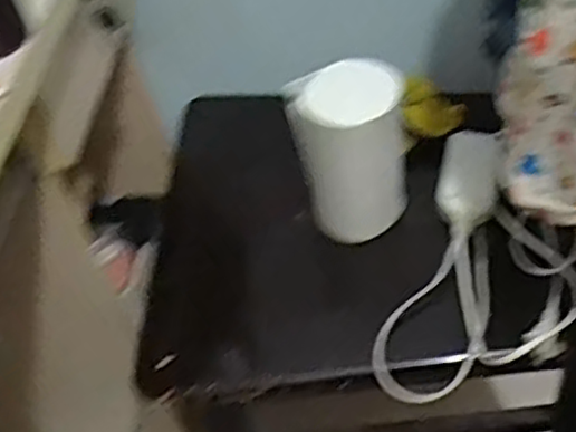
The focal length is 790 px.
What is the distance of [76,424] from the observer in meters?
1.063

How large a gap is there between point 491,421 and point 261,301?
0.329 metres

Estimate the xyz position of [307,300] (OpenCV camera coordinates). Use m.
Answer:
(0.025, 0.106, 0.983)

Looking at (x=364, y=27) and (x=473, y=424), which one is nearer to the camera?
(x=473, y=424)

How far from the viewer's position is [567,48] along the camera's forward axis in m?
0.525

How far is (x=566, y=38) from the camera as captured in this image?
522 mm

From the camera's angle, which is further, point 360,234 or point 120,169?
point 120,169

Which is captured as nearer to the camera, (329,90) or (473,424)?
(329,90)

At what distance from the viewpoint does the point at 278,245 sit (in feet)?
3.201

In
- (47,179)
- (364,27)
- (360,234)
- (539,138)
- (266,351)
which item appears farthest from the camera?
(266,351)

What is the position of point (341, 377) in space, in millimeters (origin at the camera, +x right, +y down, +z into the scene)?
(47, 145, 700)

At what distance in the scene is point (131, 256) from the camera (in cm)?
96.7

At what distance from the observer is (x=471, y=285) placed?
73.6 cm

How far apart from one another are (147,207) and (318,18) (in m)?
0.310

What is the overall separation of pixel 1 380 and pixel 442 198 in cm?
61.7

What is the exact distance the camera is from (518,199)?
62.0 centimetres

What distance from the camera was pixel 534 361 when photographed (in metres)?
0.666

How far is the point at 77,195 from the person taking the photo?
0.965m

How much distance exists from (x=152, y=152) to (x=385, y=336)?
41.5 centimetres

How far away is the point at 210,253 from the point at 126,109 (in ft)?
0.667

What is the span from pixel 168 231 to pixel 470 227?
0.399m

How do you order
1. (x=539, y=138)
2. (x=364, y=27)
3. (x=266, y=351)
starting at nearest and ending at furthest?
(x=539, y=138), (x=364, y=27), (x=266, y=351)

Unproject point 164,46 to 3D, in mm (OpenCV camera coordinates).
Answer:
(-151, -208, 977)
